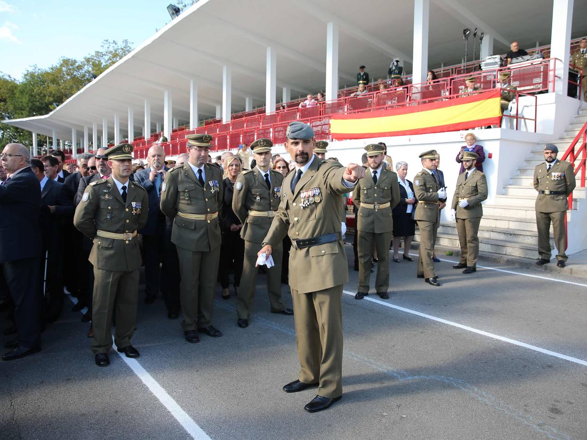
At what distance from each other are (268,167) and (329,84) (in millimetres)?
13844

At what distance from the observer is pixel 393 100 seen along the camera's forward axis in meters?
14.0

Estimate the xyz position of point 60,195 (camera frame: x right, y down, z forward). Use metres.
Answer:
(-2.83, -0.30, 5.10)

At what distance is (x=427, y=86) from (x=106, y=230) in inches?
497

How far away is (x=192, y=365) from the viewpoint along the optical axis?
150 inches

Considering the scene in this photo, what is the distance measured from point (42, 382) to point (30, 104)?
6076cm

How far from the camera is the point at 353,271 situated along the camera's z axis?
24.5 ft

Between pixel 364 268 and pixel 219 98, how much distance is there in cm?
3036

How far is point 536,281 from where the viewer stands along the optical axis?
6.63 metres

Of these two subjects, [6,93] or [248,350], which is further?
[6,93]

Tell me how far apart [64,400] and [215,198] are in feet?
7.85

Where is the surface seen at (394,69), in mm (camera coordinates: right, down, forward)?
(4094, -6125, 17204)

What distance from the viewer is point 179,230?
447 cm

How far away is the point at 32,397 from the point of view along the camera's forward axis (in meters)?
3.26

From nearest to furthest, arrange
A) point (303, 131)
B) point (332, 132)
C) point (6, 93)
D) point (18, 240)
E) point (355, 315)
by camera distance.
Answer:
point (303, 131), point (18, 240), point (355, 315), point (332, 132), point (6, 93)

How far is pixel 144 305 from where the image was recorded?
567 centimetres

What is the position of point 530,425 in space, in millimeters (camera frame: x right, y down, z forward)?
(1598, 1381, 2855)

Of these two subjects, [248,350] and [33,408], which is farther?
[248,350]

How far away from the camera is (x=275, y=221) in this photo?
11.4 ft

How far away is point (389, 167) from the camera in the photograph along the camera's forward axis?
23.8ft

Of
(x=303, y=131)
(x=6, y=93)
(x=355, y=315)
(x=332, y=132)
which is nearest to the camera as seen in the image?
(x=303, y=131)

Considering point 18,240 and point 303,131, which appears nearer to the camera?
point 303,131

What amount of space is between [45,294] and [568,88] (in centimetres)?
1480
